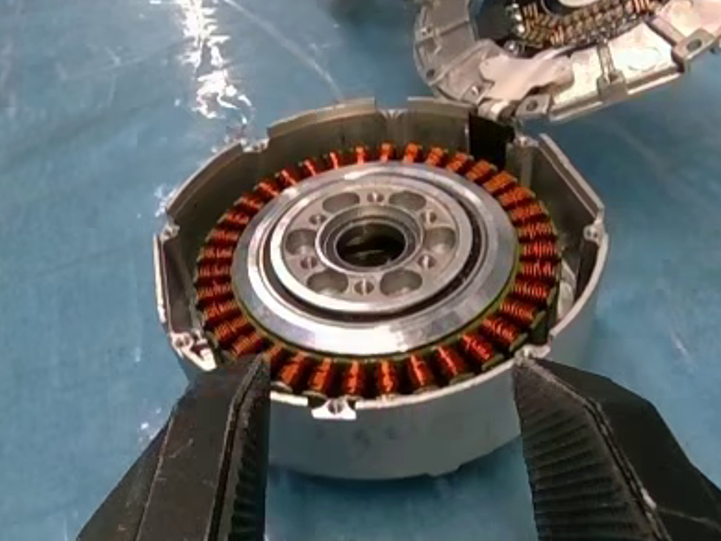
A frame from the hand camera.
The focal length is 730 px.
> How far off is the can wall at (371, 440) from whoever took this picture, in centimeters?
Looks like 12.6 cm.
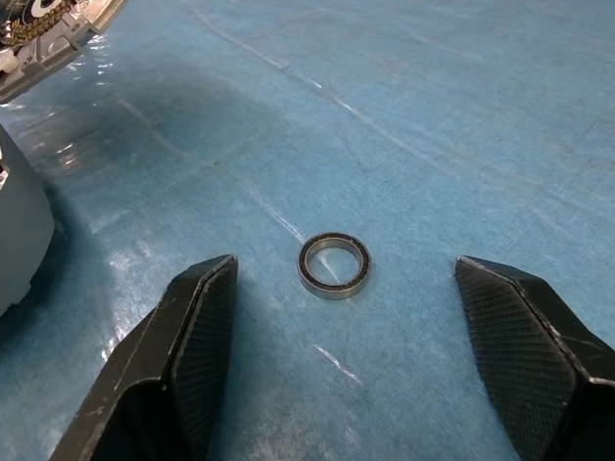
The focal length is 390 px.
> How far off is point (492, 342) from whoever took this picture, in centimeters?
Looks like 8.4 cm.
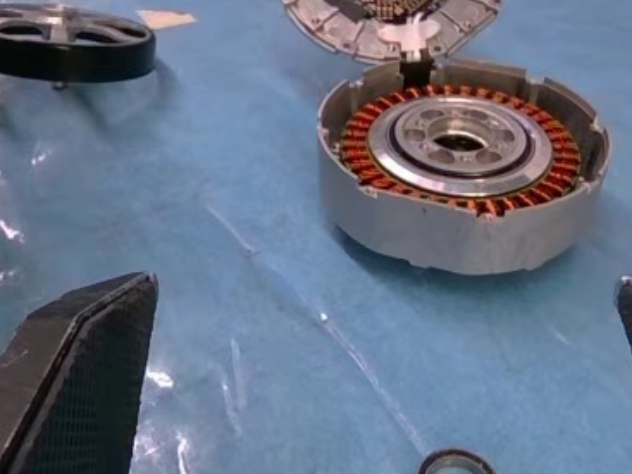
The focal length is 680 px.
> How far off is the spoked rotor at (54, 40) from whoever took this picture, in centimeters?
Looks like 26.3 cm.
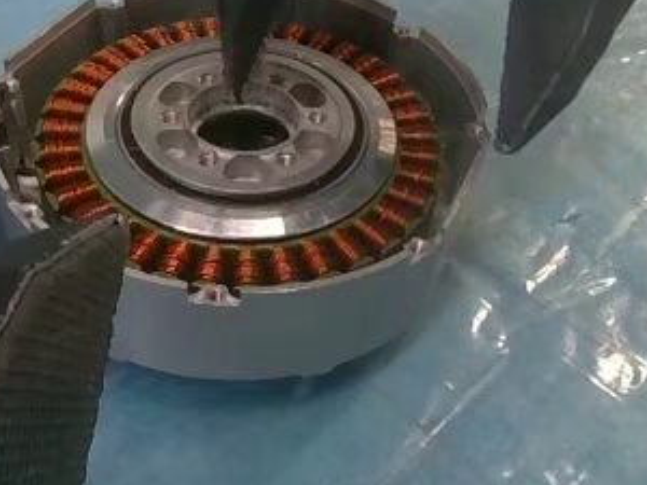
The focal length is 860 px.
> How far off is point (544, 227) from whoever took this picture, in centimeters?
Looks like 20.0 cm.
